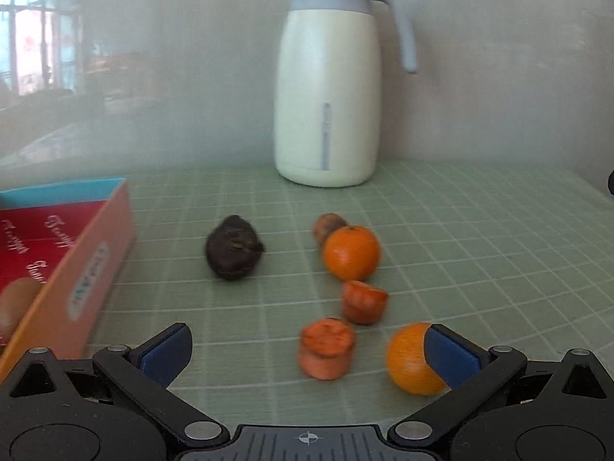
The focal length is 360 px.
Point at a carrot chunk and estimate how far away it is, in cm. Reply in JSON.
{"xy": [327, 354], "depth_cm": 17.4}
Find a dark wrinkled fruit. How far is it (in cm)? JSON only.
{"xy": [233, 247], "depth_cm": 25.7}
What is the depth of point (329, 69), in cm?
35.8
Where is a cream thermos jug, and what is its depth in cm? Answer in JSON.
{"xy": [327, 101], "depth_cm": 37.0}
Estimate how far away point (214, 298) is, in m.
0.241
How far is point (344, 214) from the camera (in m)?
0.360
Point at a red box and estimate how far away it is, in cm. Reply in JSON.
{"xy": [45, 264], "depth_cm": 25.8}
